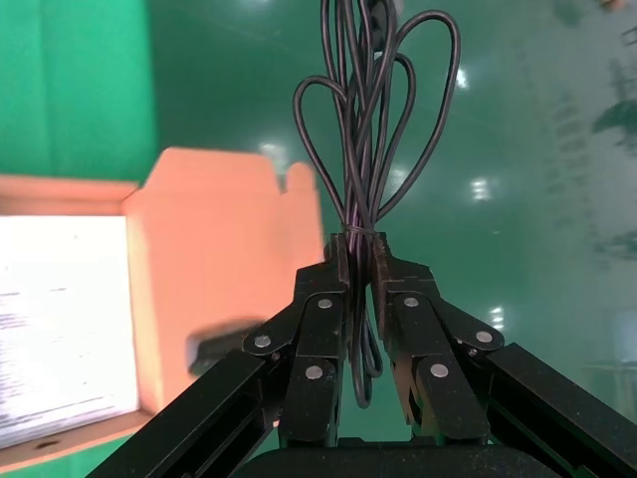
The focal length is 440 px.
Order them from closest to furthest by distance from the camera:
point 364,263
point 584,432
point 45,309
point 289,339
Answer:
point 584,432 → point 289,339 → point 364,263 → point 45,309

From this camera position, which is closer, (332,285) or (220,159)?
(332,285)

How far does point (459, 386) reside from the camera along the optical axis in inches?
3.28

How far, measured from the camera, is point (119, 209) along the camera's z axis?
48.9 cm

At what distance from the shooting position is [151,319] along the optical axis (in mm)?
444

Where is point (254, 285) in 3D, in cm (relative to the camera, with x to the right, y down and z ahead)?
(-7.5, 5.5, 51.4)

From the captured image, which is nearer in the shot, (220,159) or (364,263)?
(364,263)

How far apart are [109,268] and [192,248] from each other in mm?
90

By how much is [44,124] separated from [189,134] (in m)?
0.159

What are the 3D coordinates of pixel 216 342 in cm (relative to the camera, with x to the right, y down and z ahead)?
(-11.1, 11.3, 47.7)

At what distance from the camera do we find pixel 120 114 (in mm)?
507

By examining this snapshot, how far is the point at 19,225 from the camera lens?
16.74 inches

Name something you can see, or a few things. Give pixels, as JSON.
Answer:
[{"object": "thin cord", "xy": [375, 139]}]

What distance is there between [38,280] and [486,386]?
0.454 m

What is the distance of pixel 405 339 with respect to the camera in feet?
0.324

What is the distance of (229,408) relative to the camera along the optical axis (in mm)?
86

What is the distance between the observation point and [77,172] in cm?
46.6

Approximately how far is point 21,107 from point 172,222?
0.186 meters
